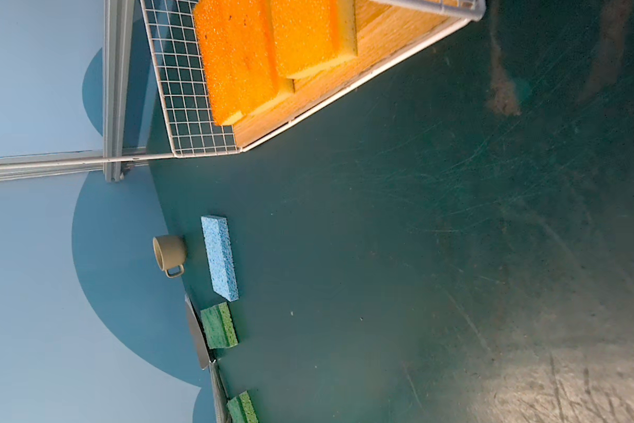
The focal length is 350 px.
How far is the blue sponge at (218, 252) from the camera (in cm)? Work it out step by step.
Real span ≈ 12.0 cm
Edges: (213, 216), (226, 299)
Span in pixels = √((226 − 213)² + (299 − 216)²) = 84 px
Distance = focal length × real span ÷ span in pixels = 350 × 12.0 ÷ 84 = 50.0 cm
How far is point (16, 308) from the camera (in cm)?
73.0
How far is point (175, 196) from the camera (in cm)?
72.1
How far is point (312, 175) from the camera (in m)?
0.323
